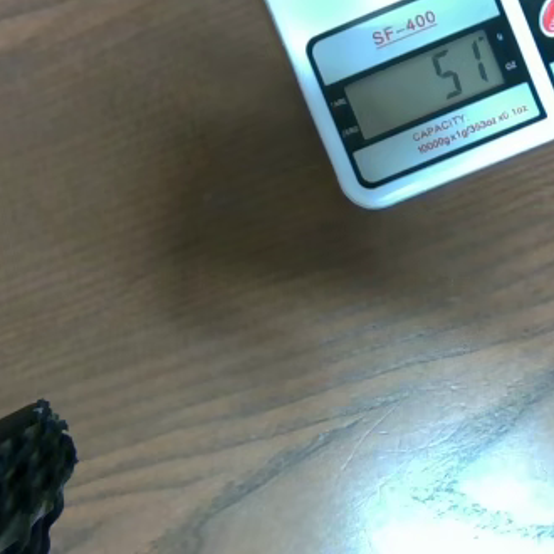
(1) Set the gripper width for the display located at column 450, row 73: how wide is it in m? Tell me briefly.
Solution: To grasp the display located at column 450, row 73, the gripper must open about 0.020 meters.
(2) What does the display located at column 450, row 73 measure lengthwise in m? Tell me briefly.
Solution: Measured end to end, the display located at column 450, row 73 is approximately 0.051 meters.
